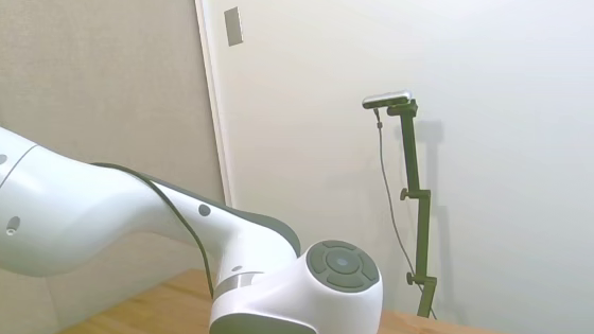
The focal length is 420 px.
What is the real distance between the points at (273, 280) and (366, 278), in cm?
8.8
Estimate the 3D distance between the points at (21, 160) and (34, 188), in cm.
2.7
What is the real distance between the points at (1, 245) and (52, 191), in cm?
5.6
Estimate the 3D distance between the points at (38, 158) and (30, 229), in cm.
6.1
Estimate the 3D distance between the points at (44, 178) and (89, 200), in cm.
3.8
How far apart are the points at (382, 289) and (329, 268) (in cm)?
6.0
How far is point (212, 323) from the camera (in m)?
0.420
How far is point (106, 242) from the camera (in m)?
0.377
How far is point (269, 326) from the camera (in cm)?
39.4
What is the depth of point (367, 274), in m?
0.387
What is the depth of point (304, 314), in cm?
39.5
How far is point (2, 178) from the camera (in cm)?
31.8
